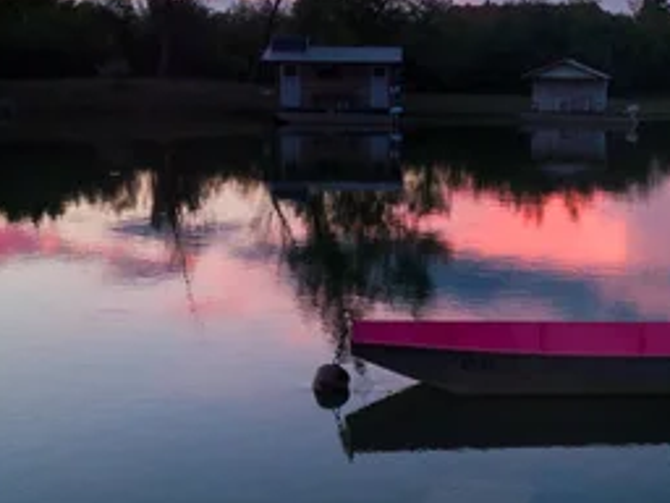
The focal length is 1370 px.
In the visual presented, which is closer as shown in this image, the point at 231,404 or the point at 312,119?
the point at 231,404

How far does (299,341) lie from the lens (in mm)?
21222

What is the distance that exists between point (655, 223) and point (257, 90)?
150 feet

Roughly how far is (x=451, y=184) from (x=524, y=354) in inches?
1053

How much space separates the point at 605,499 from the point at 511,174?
33514mm

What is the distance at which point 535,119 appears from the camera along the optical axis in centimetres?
7396

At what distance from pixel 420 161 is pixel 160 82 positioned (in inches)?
1085

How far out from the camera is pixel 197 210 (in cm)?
3752

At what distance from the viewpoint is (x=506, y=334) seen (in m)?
18.5

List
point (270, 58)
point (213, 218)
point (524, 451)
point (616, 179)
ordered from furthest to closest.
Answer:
point (270, 58) → point (616, 179) → point (213, 218) → point (524, 451)

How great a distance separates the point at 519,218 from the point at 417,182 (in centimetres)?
976

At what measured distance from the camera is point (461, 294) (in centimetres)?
2480

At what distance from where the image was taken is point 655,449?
15.9m

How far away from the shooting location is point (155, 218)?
35650 millimetres

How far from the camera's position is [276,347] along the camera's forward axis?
20.9 meters

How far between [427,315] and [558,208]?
50.3 ft

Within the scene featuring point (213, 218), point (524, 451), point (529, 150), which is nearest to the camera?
point (524, 451)

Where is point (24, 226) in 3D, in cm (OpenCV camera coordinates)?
(-747, -61, 3344)

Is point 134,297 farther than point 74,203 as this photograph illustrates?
No

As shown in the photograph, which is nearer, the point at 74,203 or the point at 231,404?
the point at 231,404

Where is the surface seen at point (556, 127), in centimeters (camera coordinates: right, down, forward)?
(1166, -655, 7194)

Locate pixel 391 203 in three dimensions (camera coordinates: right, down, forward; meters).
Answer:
(1.61, -1.38, 39.07)

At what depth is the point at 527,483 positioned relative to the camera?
1457 centimetres
